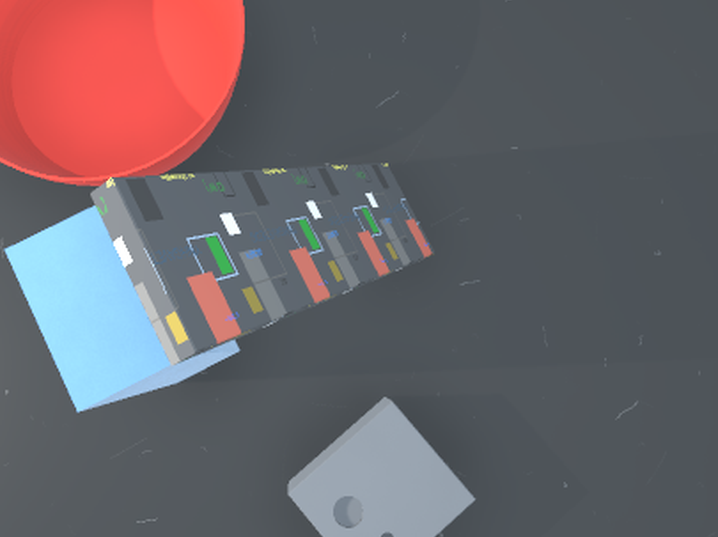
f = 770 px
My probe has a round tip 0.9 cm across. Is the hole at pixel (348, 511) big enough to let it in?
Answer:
Yes
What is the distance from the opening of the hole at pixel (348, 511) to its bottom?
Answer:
~0.4 cm
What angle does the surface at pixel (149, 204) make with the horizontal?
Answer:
~60°
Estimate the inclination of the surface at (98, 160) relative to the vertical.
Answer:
~90°
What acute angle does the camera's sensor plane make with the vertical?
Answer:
~83°
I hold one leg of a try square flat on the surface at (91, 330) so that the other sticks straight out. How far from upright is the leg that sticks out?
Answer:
~0°
